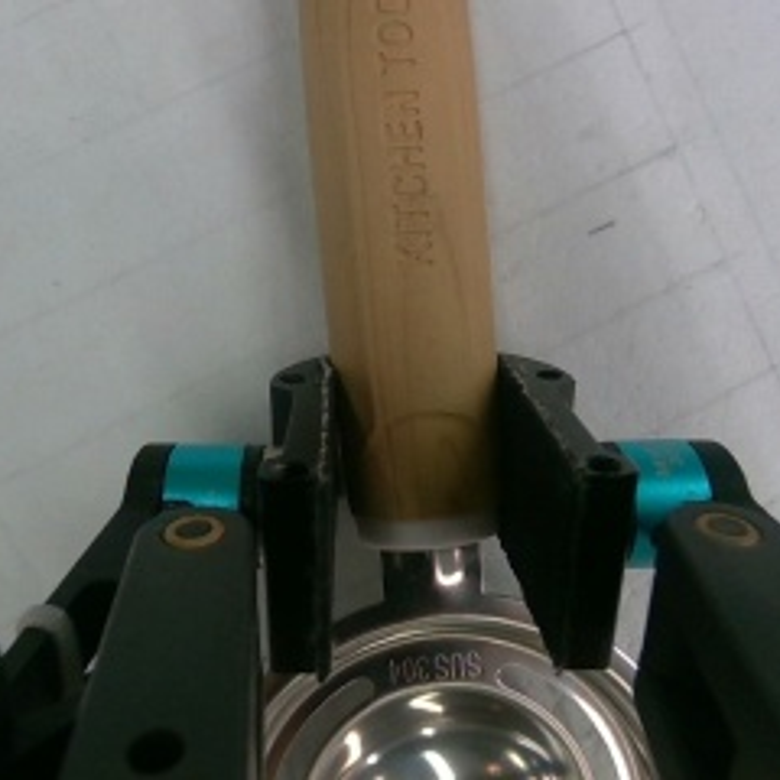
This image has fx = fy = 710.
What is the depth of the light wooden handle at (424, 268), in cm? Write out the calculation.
True size ~ 2.1 cm
Edges: (324, 278), (489, 263)
Size in pixels = sqrt((489 - 324)**2 + (278 - 263)**2) = 166 px
Depth = focal length * true size / size in pixels = 710 * 2.1 / 166 = 9.0 cm
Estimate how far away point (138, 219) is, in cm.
10.6
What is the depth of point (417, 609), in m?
0.087
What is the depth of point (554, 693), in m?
0.087
